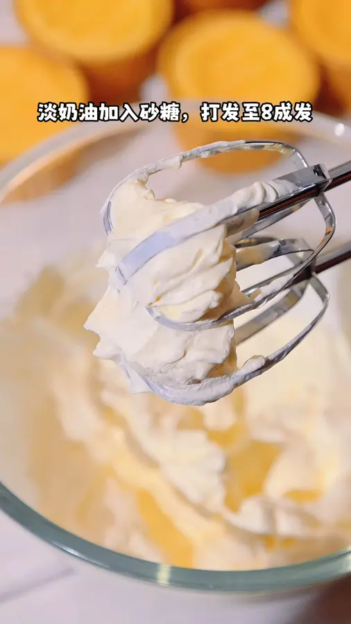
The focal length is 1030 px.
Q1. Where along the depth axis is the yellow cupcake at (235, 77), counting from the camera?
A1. 429 mm

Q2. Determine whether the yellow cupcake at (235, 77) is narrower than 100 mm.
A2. yep

